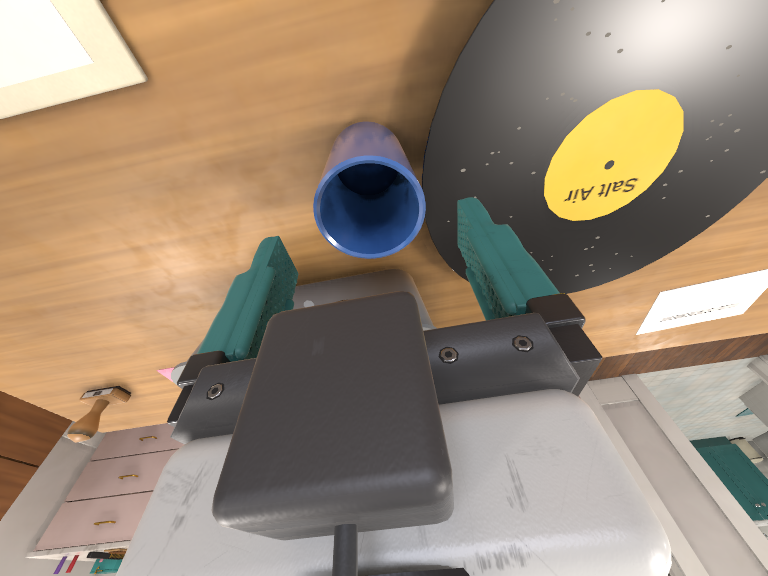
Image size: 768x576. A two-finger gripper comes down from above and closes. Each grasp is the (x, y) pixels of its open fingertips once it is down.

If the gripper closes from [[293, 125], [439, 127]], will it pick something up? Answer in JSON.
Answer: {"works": false, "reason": "slips"}

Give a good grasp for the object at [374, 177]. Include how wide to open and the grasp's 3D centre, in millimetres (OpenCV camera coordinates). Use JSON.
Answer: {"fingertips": [[314, 164], [419, 160]], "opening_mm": 90, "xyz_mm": [-14, -107, 240]}

